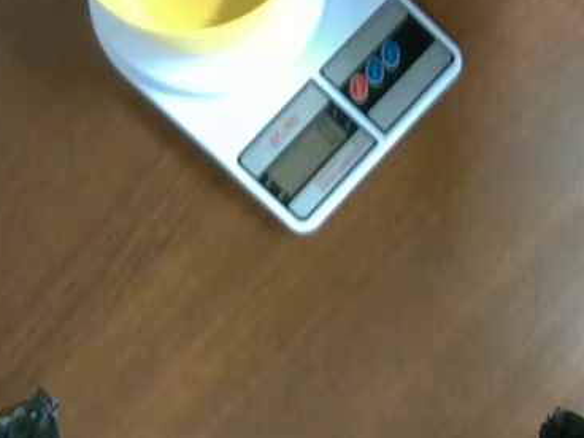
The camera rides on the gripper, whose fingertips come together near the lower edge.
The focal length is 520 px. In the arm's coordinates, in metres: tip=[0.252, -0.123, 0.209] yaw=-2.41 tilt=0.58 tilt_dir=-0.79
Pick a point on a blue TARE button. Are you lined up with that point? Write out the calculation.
Blue TARE button: pixel (389, 51)
Going straight down, the gripper lands at: (314, 353)
Gap right in the image ≈ 0.044 m
Gap up in the image ≈ 0.182 m
Image right, in the arm's axes = (cos(yaw), sin(yaw)) = (cos(-2.41), sin(-2.41)) = (-0.744, -0.668)
Image up, in the arm's axes = (-sin(yaw), cos(yaw)) = (0.668, -0.744)
Move = gap right × image right + gap up × image up = 0.044 × (-0.744, -0.668) + 0.182 × (0.668, -0.744) = (0.089, -0.165) m
Target = tip + move = (0.252, -0.123) + (0.089, -0.165) = (0.341, -0.288) m
Distance to move = √(0.089² + (-0.165)²) = 0.187 m
Lined up (within 0.02 m)? 0.187 ≥ 0.02, so no
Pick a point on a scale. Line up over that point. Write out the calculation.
Scale: pixel (300, 102)
Going straight down, the gripper lands at: (314, 353)
Gap right in the image ≈ -0.009 m
Gap up in the image ≈ 0.149 m
Image right, in the arm's axes = (cos(yaw), sin(yaw)) = (cos(-2.41), sin(-2.41)) = (-0.744, -0.668)
Image up, in the arm's axes = (-sin(yaw), cos(yaw)) = (0.668, -0.744)
Move = gap right × image right + gap up × image up = -0.009 × (-0.744, -0.668) + 0.149 × (0.668, -0.744) = (0.106, -0.105) m
Target = tip + move = (0.252, -0.123) + (0.106, -0.105) = (0.358, -0.228) m
Distance to move = √(0.106² + (-0.105)²) = 0.149 m
Lined up already (within 0.02 m)? 0.149 ≥ 0.02, so no
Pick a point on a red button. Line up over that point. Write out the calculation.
Red button: pixel (357, 86)
Going straight down, the gripper lands at: (314, 353)
Gap right in the image ≈ 0.025 m
Gap up in the image ≈ 0.160 m
Image right, in the arm's axes = (cos(yaw), sin(yaw)) = (cos(-2.41), sin(-2.41)) = (-0.744, -0.668)
Image up, in the arm's axes = (-sin(yaw), cos(yaw)) = (0.668, -0.744)
Move = gap right × image right + gap up × image up = 0.025 × (-0.744, -0.668) + 0.160 × (0.668, -0.744) = (0.088, -0.136) m
Target = tip + move = (0.252, -0.123) + (0.088, -0.136) = (0.340, -0.259) m
Distance to move = √(0.088² + (-0.136)²) = 0.162 m
Lined up already (within 0.02 m)? 0.162 ≥ 0.02, so no
